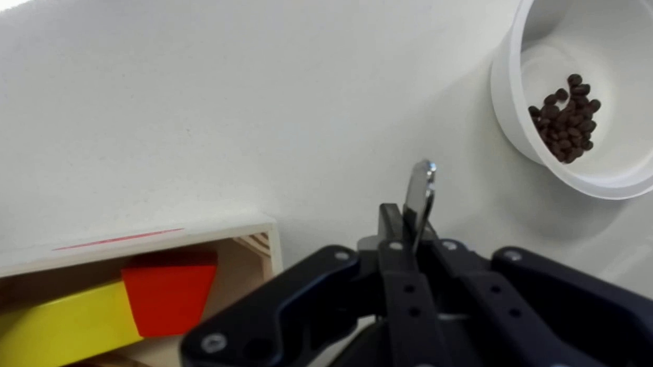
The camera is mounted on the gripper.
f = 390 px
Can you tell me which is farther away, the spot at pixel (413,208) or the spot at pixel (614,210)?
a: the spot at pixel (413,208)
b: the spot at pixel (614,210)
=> b
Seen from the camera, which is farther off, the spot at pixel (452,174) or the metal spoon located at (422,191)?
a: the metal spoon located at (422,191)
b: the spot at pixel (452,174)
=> b
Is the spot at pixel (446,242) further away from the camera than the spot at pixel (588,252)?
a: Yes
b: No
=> b
